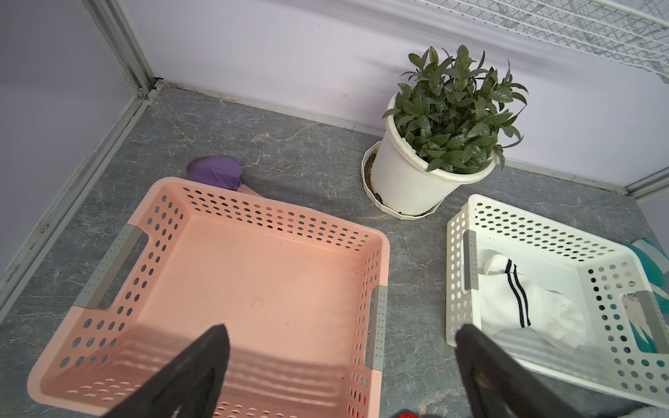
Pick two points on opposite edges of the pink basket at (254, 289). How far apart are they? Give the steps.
Actual size ≈ 30.4 cm
Edges: (80, 293), (385, 310)
Apparent size = √((385 − 80)² + (310 − 293)²) = 305 px
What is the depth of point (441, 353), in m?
0.337
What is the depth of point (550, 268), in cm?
43.3
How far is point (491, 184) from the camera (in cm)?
50.8
